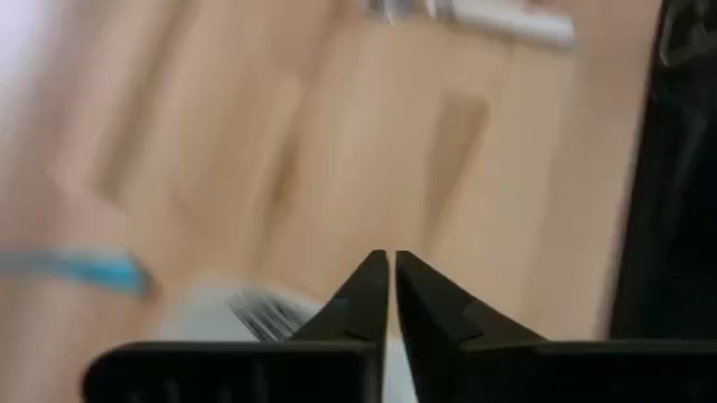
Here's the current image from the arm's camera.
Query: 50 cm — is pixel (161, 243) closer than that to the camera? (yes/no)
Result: yes
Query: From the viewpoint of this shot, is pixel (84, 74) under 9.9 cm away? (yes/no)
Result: no
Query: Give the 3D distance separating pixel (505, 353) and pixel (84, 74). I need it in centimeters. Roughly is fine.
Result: 29 cm
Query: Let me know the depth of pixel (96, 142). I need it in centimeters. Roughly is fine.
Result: 23 cm
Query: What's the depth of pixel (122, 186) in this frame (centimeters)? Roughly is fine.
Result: 23 cm
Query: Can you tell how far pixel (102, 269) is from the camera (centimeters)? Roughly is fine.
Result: 22 cm
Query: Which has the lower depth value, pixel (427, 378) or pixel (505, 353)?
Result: pixel (505, 353)
